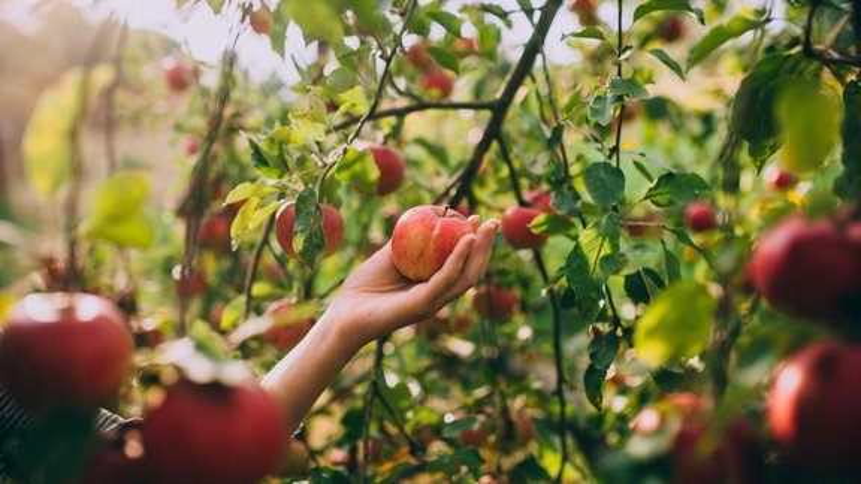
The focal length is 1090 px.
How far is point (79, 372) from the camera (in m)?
0.633
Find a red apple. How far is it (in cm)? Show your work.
Position in the image: (426, 239)
Opposite edges: (398, 268), (456, 212)
Span in pixels = sqrt((456 - 398)^2 + (268 - 212)^2) = 81 px
True span: about 7.9 cm
Distance = focal length * true span / span in pixels = 1090 * 7.9 / 81 = 106.3 cm
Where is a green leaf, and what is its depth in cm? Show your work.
Position in the image: (676, 324)
Opposite edges: (643, 360), (706, 290)
Span in pixels = sqrt((706 - 643)^2 + (360 - 290)^2) = 94 px
True span: about 5.5 cm
Distance = focal length * true span / span in pixels = 1090 * 5.5 / 94 = 63.8 cm
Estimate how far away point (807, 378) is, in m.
0.600
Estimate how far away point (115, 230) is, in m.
0.642
